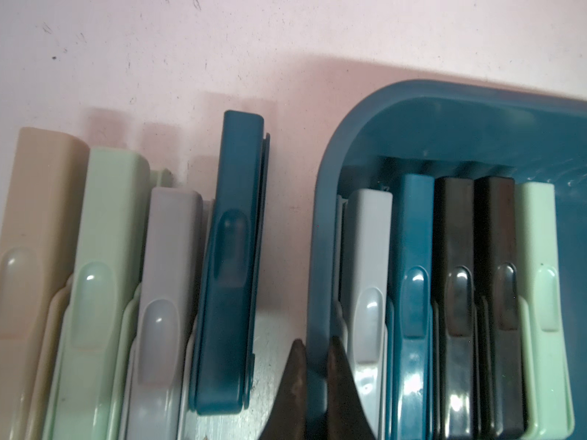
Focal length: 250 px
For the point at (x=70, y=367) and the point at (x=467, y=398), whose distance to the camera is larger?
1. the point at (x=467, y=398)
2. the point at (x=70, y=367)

1.

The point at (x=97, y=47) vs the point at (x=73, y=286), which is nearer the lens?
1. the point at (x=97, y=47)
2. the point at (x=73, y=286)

2.

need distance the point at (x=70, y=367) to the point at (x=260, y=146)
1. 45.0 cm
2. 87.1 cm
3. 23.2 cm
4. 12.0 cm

4.

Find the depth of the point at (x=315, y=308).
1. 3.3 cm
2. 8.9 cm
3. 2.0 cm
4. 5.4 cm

2.

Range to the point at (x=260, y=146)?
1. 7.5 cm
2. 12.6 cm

2.

